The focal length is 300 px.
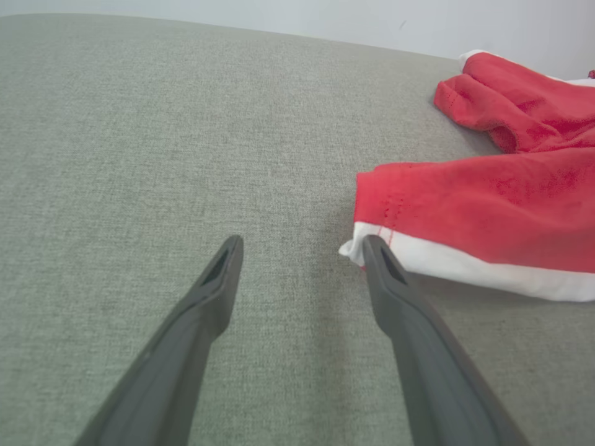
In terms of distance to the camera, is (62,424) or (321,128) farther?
(321,128)

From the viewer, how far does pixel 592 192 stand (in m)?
0.165

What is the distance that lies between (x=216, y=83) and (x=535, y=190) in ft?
0.727

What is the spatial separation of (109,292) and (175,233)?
0.037 meters

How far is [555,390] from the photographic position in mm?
127

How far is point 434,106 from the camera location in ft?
0.831

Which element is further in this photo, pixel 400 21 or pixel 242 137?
pixel 400 21

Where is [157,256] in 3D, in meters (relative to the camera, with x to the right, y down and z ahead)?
(-0.063, 0.015, 0.135)

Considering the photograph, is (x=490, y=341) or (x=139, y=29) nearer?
(x=490, y=341)

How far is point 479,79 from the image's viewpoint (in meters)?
0.252

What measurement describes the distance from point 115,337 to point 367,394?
102 mm

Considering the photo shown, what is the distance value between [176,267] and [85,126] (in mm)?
119

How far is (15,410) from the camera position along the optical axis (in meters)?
0.095

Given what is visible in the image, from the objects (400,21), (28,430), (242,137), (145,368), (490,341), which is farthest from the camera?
(400,21)

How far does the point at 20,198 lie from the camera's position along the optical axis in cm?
14.3

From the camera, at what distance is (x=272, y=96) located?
0.749ft

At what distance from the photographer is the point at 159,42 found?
278 millimetres

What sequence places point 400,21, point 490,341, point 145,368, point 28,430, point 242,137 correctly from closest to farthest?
1. point 145,368
2. point 28,430
3. point 490,341
4. point 242,137
5. point 400,21

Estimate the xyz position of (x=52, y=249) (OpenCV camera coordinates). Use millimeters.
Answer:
(-109, 12, 130)

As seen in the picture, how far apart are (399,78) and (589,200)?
192 mm

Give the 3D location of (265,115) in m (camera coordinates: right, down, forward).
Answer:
(-0.022, -0.074, 0.210)

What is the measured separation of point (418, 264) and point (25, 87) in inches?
10.86

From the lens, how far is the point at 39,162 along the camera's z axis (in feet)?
0.520
